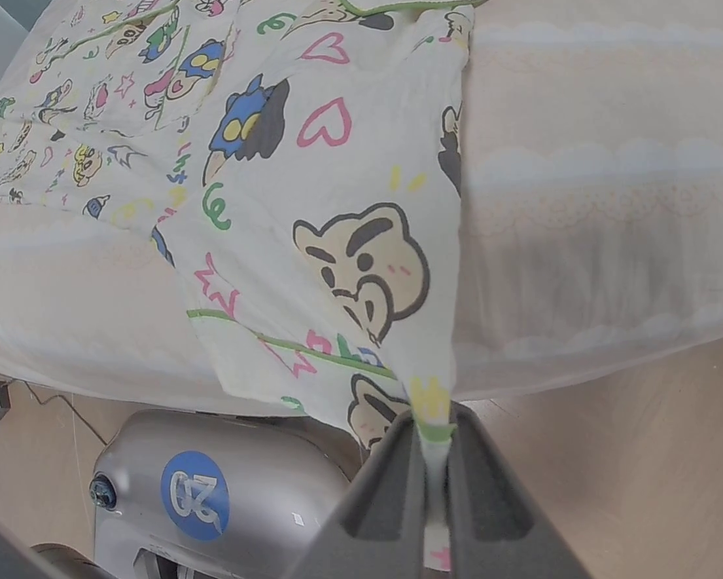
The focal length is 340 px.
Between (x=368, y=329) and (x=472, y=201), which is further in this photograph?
(x=472, y=201)

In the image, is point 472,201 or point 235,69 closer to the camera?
point 472,201

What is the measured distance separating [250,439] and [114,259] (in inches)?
9.83

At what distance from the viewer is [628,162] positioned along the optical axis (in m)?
0.105

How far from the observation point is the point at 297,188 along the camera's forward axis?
0.380ft

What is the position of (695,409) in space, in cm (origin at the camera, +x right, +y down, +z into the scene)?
(51.5, 22.1, 37.2)

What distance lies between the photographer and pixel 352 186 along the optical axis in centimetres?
10.7

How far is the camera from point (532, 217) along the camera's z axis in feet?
0.379

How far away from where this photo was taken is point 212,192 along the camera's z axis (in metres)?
0.139

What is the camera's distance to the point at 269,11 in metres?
0.158

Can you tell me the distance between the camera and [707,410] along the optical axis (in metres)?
0.364

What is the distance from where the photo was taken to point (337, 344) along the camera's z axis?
0.111 meters

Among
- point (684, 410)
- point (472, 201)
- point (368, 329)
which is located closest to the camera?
point (368, 329)

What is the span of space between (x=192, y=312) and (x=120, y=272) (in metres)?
0.064

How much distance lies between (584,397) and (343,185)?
51.7 centimetres

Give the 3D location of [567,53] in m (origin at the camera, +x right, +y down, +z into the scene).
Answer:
(0.097, -0.112, 0.118)

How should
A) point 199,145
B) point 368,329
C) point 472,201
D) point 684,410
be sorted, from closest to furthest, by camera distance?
point 368,329 → point 472,201 → point 199,145 → point 684,410

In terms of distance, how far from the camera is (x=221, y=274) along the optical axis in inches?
5.25

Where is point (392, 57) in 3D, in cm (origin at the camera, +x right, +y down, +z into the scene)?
(1.0, -10.1, 12.7)

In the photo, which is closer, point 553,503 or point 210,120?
point 210,120

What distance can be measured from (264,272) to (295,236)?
0.020 metres

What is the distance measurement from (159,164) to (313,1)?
12.1cm

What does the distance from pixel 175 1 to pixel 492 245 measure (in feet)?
1.045
